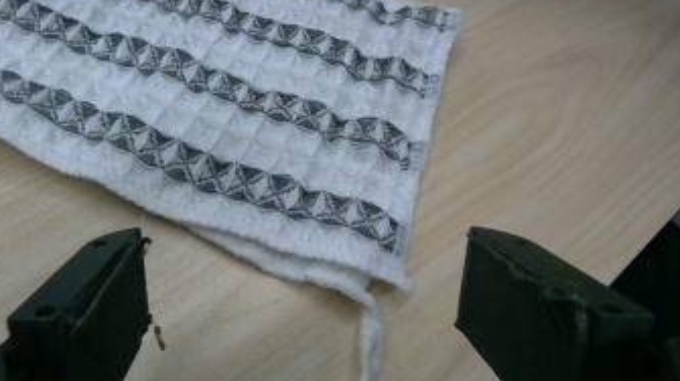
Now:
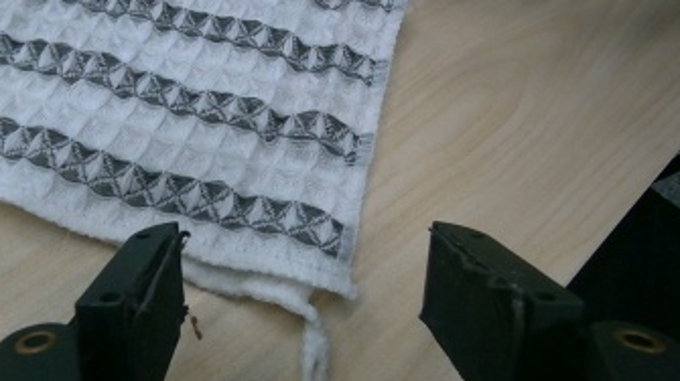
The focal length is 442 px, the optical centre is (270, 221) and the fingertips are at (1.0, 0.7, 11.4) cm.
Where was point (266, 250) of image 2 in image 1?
[329, 240]
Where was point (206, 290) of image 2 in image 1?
[269, 274]
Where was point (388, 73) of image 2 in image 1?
[440, 88]
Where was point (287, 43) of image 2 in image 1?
[347, 53]
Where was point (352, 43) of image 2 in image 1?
[407, 57]
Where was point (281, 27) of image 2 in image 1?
[341, 37]
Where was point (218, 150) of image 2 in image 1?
[284, 147]
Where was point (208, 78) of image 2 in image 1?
[273, 79]
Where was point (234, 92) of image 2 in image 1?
[298, 94]
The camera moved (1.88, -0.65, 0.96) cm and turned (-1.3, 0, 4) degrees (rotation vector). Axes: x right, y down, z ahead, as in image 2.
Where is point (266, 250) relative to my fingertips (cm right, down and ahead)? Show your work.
Match in image 1: (329, 240)
Lens distortion: small
Corrected for the turn = (329, 240) rotated by (1.3, 0, -4) degrees = (330, 226)
Parallax in x = 330 - 266 = 64 px
Pixels from centre = 330 - 270 = 60 px
Depth = (focal length * move right - pixels from centre * move ahead) / parallax = (442 * 1.88 - 60 * 0.96) / 64 = (830.96 - 57.6) / 64 = 773.36 / 64 = 12.1 cm
Right of the camera = (x - centre x) * depth / focal length = (266 - 270) * 12.1 / 442 = -0.1 cm
Down from the camera = (y - centre y) * depth / focal length = (250 - 221) * 12.1 / 442 = 0.8 cm
Offset = (right, down, depth) - fingertips = (-0.1, 0.8, 12.1) - (1.0, 0.7, 11.4) = (-1.1, 0.1, 0.7) cm
Between the fingers? maybe
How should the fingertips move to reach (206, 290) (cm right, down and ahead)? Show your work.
Match in image 1: (269, 274)
Lens distortion: small
Corrected for the turn = (269, 274) rotated by (1.3, 0, -4) degrees = (272, 264)
Parallax in x = 272 - 206 = 66 px
Pixels from centre = 272 - 270 = 2 px
Depth = (focal length * move right - pixels from centre * move ahead) / parallax = (442 * 1.88 - 2 * 0.96) / 66 = (830.96 - 1.92) / 66 = 829.04 / 66 = 12.6 cm
Right of the camera = (x - centre x) * depth / focal length = (206 - 270) * 12.6 / 442 = -1.8 cm
Down from the camera = (y - centre y) * depth / focal length = (290 - 221) * 12.6 / 442 = 2.0 cm
Offset = (right, down, depth) - fingertips = (-1.8, 2.0, 12.6) - (1.0, 0.7, 11.4) = (-2.8, 1.3, 1.2) cm
Between the fingers? maybe
